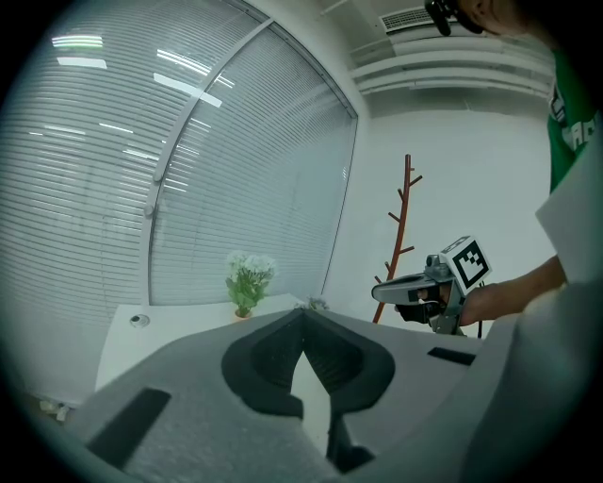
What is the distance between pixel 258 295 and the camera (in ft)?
1.08

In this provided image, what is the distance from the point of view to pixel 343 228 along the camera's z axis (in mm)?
1117

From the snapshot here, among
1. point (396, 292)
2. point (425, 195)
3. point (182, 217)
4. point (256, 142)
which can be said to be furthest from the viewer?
point (425, 195)

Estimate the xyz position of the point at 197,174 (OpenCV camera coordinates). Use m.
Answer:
(-0.355, -0.228, 0.403)

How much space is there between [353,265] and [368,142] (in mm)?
1256

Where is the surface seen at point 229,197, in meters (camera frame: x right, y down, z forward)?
(-0.273, -0.163, 0.504)

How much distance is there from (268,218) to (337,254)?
2.243 feet

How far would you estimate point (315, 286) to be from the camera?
1027 mm

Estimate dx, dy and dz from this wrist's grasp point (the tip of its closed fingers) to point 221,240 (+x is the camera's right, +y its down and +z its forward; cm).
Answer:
(-31.3, -5.2, 40.4)

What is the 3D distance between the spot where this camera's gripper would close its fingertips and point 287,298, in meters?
0.70

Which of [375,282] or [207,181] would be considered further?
[375,282]

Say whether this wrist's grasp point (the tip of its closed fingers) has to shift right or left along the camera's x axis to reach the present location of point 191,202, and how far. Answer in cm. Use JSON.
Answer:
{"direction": "left", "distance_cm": 38.0}

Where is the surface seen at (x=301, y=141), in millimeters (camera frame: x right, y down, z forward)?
(10, -549, 697)

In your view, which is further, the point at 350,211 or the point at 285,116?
the point at 350,211

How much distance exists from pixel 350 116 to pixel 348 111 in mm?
60

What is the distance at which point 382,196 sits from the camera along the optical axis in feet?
3.54

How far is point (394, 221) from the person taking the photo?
3.290 feet

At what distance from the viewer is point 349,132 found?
1026 millimetres

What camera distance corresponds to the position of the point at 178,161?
13.67 inches

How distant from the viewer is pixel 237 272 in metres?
0.33

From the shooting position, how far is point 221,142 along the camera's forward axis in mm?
432

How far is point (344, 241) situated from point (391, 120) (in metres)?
1.46

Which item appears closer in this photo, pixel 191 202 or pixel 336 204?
pixel 191 202

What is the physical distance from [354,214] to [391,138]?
0.92m

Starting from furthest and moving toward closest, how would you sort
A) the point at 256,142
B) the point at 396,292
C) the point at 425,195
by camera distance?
1. the point at 425,195
2. the point at 256,142
3. the point at 396,292

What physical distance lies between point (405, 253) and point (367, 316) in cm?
56.6

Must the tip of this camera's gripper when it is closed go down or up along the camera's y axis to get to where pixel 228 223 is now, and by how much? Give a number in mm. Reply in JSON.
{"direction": "up", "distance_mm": 119}
